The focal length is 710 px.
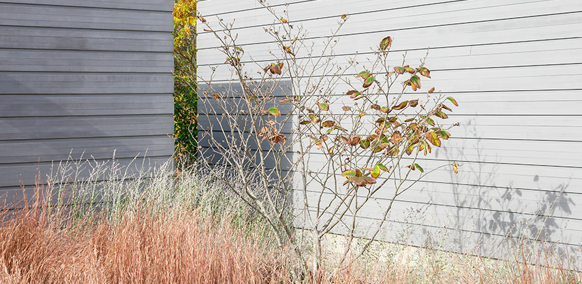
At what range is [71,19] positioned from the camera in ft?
19.5

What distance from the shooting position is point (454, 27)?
17.9ft

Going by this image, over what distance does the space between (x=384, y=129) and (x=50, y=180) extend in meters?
2.75

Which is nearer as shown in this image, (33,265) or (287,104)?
(33,265)

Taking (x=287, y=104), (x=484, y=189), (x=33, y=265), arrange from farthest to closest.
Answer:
1. (x=287, y=104)
2. (x=484, y=189)
3. (x=33, y=265)

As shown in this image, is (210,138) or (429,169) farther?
(210,138)

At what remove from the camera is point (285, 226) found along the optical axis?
484cm

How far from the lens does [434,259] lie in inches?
191

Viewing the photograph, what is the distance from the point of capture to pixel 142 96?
6322 mm

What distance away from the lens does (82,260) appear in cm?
355

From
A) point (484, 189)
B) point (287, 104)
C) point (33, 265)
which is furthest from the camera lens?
point (287, 104)

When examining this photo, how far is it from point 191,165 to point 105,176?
1461 mm

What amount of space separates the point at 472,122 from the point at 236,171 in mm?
2357

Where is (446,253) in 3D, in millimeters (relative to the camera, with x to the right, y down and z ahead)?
(1157, 826, 5393)

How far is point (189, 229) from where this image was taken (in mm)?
3825

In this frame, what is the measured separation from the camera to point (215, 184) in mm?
6618

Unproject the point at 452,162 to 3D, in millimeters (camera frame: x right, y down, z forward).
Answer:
(1205, 152, 5412)

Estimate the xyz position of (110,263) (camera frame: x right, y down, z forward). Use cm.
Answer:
(-90, 60, 349)

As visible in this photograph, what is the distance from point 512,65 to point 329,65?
166cm

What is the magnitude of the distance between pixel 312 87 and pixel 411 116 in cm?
113

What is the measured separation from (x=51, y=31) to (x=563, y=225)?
13.9 feet

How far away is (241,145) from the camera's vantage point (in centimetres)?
638

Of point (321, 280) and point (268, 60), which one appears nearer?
point (321, 280)
